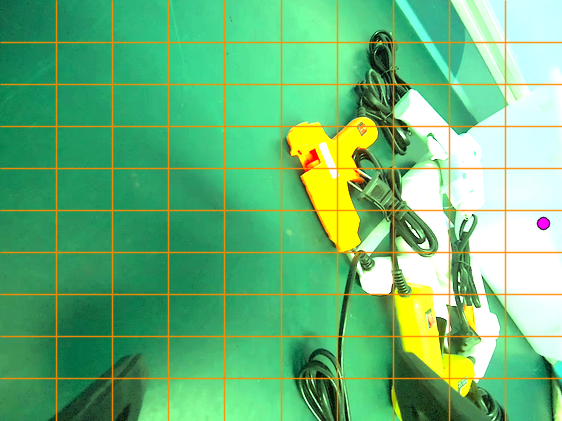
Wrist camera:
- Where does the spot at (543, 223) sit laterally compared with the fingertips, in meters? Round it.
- 0.28m right
